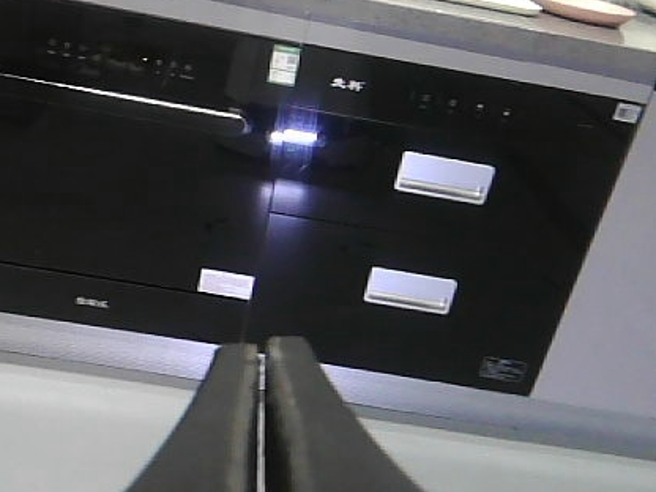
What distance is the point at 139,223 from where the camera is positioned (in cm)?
138.3

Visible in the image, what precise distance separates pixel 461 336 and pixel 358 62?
59.9cm

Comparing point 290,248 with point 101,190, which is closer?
point 101,190

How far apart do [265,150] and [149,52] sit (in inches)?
10.14

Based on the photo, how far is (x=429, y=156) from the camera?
139.8 centimetres

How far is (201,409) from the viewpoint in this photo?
102mm

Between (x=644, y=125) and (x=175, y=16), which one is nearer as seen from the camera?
(x=175, y=16)

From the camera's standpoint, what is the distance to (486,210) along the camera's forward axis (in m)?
1.460

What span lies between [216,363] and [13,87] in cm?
126.2

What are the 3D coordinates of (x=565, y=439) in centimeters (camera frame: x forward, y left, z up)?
(176.7, -50.4, -41.1)

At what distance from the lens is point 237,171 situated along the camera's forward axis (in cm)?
135.3

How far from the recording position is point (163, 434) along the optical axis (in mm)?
1439

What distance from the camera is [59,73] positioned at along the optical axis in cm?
124.2

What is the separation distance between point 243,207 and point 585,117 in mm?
616

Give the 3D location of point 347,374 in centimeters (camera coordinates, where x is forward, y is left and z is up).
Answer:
(159.5, -3.8, -25.7)

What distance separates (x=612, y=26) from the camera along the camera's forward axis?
1500 mm

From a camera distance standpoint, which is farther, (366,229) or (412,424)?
(412,424)

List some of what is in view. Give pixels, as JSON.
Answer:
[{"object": "pink plate", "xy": [582, 5]}]
